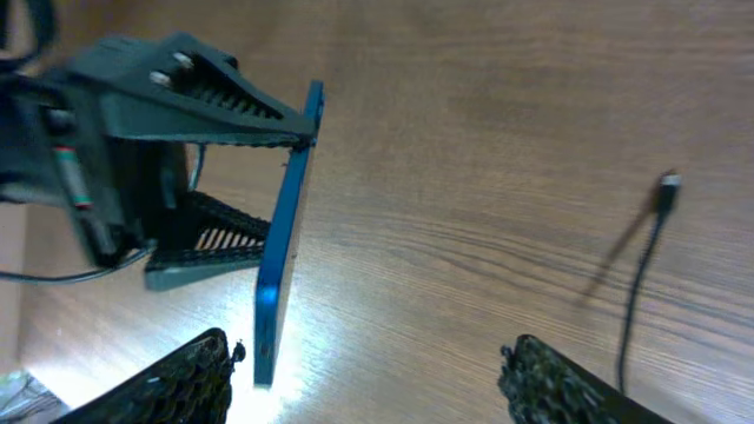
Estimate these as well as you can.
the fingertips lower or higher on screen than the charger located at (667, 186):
lower
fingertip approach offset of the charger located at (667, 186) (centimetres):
15.7
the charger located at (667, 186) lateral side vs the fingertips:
right
